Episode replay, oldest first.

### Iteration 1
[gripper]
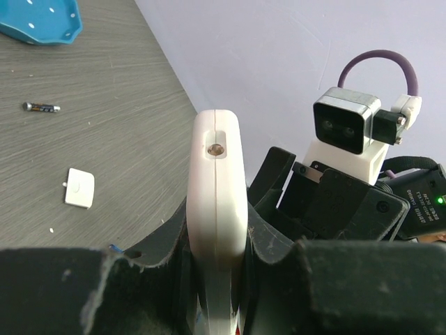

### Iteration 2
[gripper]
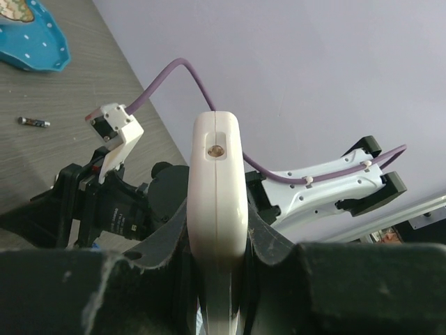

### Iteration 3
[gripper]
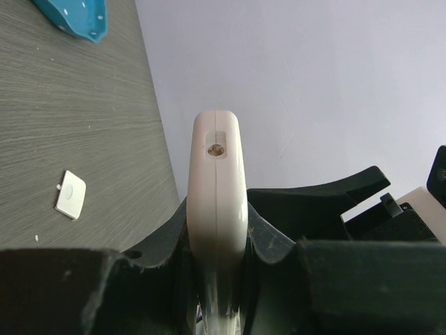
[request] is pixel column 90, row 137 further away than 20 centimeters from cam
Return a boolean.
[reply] True
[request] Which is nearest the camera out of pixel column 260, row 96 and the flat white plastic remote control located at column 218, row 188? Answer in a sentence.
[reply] Checking pixel column 260, row 96 against the flat white plastic remote control located at column 218, row 188, the one with less depth is the flat white plastic remote control located at column 218, row 188.
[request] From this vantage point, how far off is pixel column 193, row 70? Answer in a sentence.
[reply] The camera depth at pixel column 193, row 70 is 74.6 centimeters.
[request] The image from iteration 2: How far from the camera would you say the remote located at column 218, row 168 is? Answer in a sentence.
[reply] The remote located at column 218, row 168 has a depth from the camera of 7.8 centimeters.
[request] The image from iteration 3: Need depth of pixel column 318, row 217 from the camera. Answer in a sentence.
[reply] The distance between the lens and pixel column 318, row 217 is 23.8 centimeters.
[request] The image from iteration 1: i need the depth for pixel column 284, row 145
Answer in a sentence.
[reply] The depth of pixel column 284, row 145 is 77.6 centimeters.
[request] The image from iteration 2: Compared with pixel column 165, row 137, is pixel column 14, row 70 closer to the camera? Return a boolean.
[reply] True
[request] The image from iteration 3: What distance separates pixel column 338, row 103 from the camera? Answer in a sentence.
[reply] From where the picture was taken, pixel column 338, row 103 is about 74.7 centimeters away.
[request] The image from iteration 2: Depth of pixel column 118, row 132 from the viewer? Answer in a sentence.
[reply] Relative to the camera, pixel column 118, row 132 sits at a depth of 26.3 centimeters.
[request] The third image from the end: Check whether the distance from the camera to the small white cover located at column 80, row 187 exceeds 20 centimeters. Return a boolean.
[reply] True
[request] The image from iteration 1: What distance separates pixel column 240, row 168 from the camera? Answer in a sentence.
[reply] The distance between the camera and pixel column 240, row 168 comes out to 8.9 centimeters.
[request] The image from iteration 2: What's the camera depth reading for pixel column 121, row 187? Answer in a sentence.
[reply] The camera sees pixel column 121, row 187 at a depth of 29.2 centimeters.
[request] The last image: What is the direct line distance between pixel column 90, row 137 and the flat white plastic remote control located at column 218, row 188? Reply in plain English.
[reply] Straight-line distance, pixel column 90, row 137 to the flat white plastic remote control located at column 218, row 188: 35.0 centimeters.
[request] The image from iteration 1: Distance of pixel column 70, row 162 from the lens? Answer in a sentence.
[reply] The photo places pixel column 70, row 162 at a depth of 35.4 centimeters.
